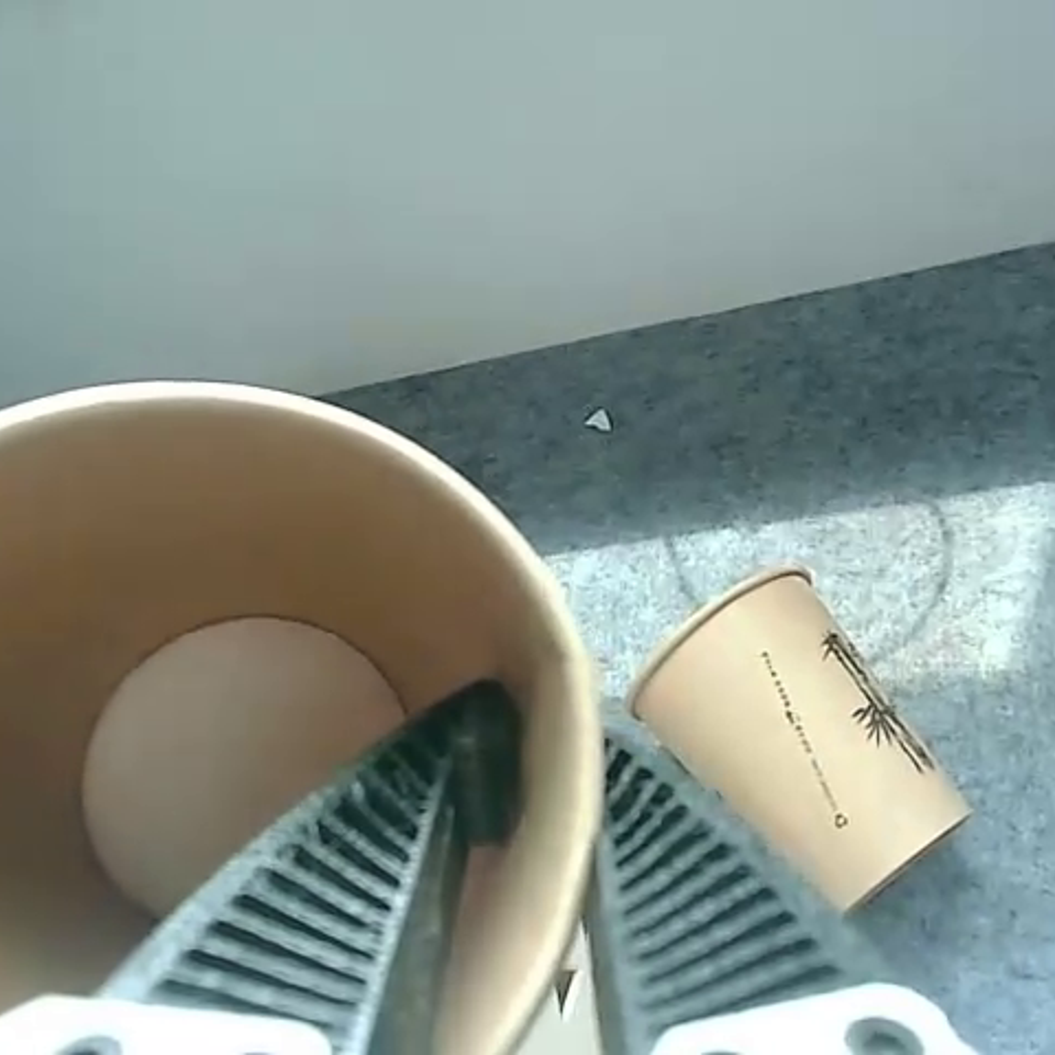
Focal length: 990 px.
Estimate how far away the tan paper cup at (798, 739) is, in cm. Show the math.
Physical size ~ 8.6 cm
Edge pixels: (696, 613), (903, 869)
Size in pixels = sqrt((903 - 696)**2 + (869 - 613)**2) = 329 px
Distance from the camera = focal length * physical size / size in pixels = 990 * 8.6 / 329 = 25.9 cm
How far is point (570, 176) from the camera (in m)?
0.368
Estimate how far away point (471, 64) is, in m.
0.321
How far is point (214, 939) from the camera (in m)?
0.084
